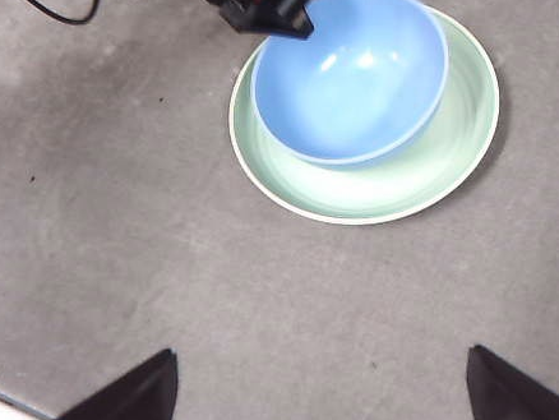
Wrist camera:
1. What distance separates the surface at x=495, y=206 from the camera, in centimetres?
Around 40.0 cm.
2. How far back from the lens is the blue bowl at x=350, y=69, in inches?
Its depth is about 18.3 in.
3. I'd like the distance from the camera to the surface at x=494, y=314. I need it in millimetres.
About 367 mm from the camera.
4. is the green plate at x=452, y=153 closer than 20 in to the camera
Yes.
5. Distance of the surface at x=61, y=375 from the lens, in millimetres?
410 mm from the camera.
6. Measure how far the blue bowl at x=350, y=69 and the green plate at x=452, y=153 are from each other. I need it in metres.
That's roughly 0.110 m.
